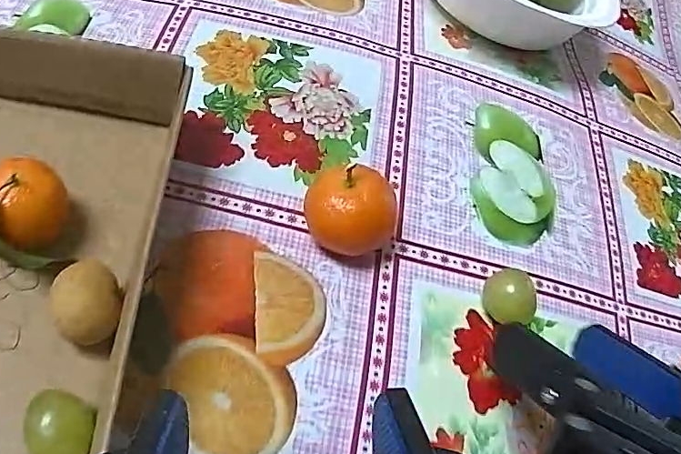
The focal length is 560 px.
(1) For someone opposite the camera, to bring the tan round fruit located at (85, 301) closer to the loose orange located at (350, 207), should I say move it to your right or left?
a. left
b. right
Solution: a.
(2) If this photo were printed on clear film and viewed from the back, would the tan round fruit located at (85, 301) be on the left or right of the loose orange located at (350, 207)?
a. left
b. right
Solution: b.
(3) With a dark bar growing down from the image's top, would the loose orange located at (350, 207) stay uncovered longer than the tan round fruit located at (85, 301)?
a. yes
b. no
Solution: b.
(4) If you crop this photo from the bottom edge upward, is the tan round fruit located at (85, 301) the last of the two to be cut away, compared with the loose orange located at (350, 207)?
a. yes
b. no
Solution: b.
